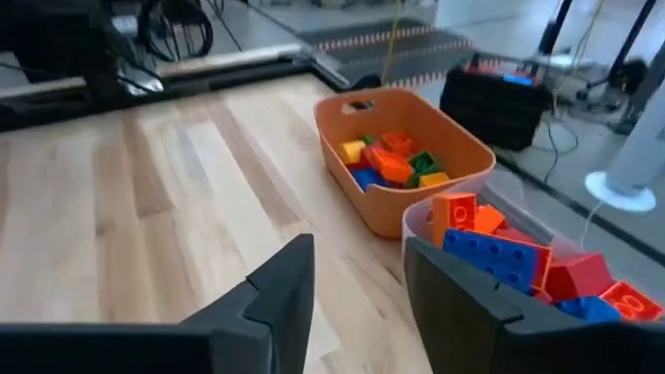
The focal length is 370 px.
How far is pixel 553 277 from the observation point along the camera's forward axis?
281 millimetres

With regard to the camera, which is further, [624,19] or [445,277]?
[624,19]

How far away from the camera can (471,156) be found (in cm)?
40.8

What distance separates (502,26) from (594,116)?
1.749 m

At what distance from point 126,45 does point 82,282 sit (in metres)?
0.400

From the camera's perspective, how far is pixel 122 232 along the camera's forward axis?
1.268 ft

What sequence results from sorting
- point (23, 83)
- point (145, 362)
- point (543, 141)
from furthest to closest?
point (543, 141)
point (23, 83)
point (145, 362)

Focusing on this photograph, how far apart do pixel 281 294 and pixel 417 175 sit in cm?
38.3

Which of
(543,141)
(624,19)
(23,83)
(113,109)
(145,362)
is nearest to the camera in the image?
(145,362)

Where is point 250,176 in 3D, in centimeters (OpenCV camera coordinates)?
(-10.5, -1.4, 46.9)

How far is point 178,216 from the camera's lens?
0.408 metres

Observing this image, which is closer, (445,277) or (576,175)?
(445,277)

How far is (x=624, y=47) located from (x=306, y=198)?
136.45 inches

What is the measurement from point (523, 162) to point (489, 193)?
1782 mm

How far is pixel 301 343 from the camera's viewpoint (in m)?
0.088

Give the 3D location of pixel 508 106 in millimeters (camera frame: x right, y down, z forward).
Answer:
(911, -417, 1911)

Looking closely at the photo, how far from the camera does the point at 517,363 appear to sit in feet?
0.173

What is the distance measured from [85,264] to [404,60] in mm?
2905

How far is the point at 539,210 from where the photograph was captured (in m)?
1.627

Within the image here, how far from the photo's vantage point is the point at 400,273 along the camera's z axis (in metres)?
0.357

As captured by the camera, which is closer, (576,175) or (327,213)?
(327,213)

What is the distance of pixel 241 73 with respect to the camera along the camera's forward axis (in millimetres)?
700

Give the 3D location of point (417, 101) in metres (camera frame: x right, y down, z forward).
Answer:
(0.112, -0.112, 0.488)
